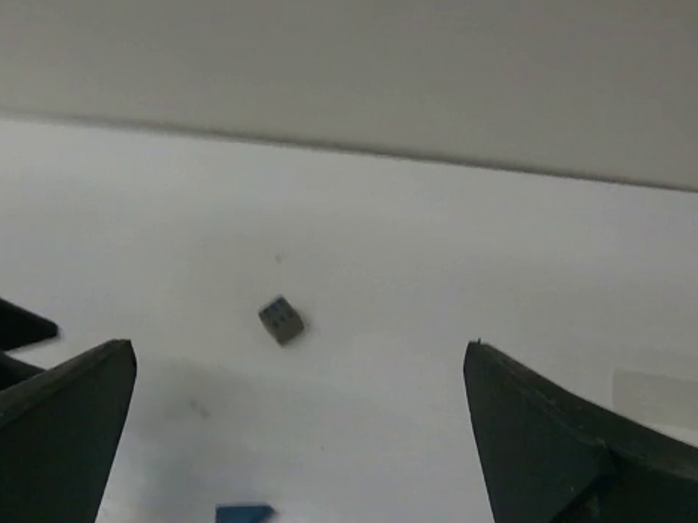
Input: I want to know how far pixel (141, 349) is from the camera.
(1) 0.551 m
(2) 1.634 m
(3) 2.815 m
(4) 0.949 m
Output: (1) 0.551 m
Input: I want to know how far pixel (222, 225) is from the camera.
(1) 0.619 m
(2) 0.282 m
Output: (1) 0.619 m
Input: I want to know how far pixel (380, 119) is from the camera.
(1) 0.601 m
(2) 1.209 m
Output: (1) 0.601 m
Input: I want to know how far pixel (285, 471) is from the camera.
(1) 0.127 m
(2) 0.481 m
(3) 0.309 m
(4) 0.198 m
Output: (2) 0.481 m
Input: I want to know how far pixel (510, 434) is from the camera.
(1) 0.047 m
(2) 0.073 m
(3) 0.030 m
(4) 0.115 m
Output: (4) 0.115 m
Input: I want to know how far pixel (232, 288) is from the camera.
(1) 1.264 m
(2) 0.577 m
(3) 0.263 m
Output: (2) 0.577 m
